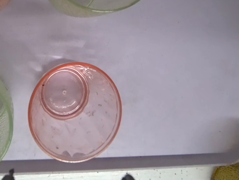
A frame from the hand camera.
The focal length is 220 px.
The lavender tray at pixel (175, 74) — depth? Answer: approximately 28.3 cm
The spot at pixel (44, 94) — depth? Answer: approximately 22.8 cm
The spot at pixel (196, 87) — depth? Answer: approximately 29.7 cm
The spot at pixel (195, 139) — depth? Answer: approximately 31.0 cm
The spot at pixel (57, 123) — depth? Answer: approximately 23.3 cm
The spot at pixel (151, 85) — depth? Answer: approximately 27.4 cm
